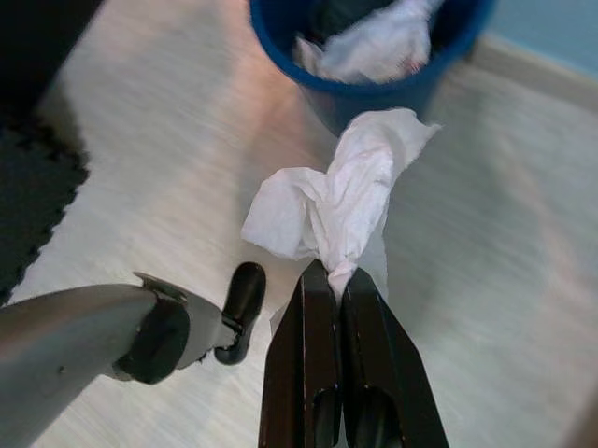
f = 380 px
> Based on this photo, what's the distance between the crumpled white tissue at (334,201) and pixel (177,425), in centimetres? Number only.
70.8
> What distance is there between pixel (387,395) and pixel (72,128), in centimetres? Number only.
99.2
> Find the depth of the crumpled white tissue at (334,201). I need it in centimetres. Number only.
10.3
> How far off is pixel (555,64) from whoever took this picture, in centimetres? Number only.
59.0
> Straight-line distance, pixel (256,280) to pixel (248,294), in centimetres? Number only.
3.1
> depth from camera for pixel (72,128)
I need it in centimetres. Number only.
86.4
